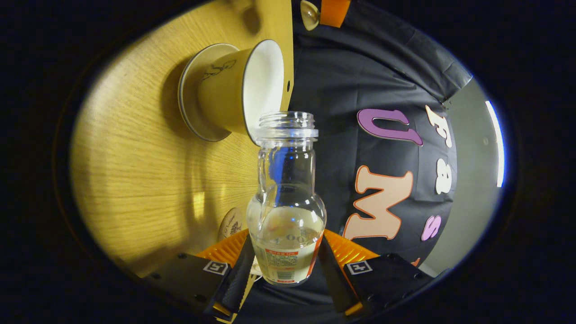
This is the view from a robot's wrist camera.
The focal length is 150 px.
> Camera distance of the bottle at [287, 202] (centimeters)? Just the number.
8.4
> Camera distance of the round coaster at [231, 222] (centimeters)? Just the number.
18.4
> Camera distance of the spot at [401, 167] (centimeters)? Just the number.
52.3
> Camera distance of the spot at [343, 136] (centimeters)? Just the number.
58.6
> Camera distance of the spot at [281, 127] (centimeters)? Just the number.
7.9
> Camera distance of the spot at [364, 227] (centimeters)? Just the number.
49.2
